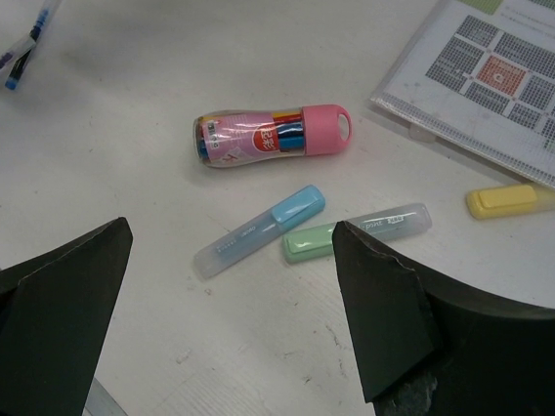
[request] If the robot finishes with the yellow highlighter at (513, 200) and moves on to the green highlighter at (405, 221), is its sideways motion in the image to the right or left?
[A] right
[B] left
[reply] [B]
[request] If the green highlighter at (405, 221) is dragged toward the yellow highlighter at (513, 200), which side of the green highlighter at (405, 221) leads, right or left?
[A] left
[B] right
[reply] [B]
